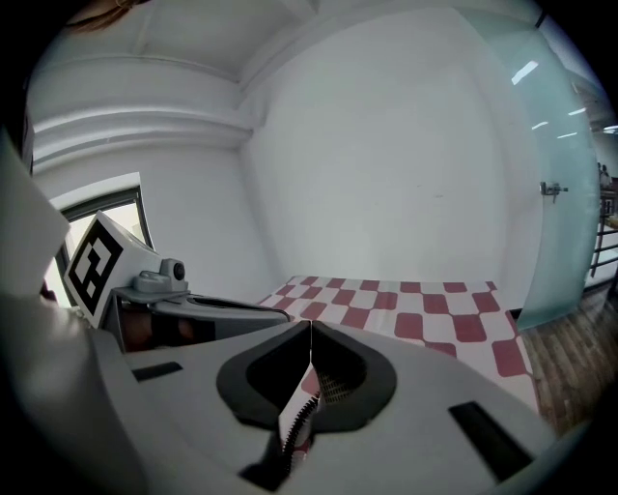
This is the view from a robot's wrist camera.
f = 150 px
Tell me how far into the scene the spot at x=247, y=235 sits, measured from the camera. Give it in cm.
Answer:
147.7 cm
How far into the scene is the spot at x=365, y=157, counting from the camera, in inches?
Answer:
32.6 in
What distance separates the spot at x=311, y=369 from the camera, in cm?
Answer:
24.6 cm
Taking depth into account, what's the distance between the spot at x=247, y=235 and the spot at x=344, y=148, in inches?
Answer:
47.7 in
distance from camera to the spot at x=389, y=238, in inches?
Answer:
36.2 in
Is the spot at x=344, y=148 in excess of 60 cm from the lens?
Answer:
yes
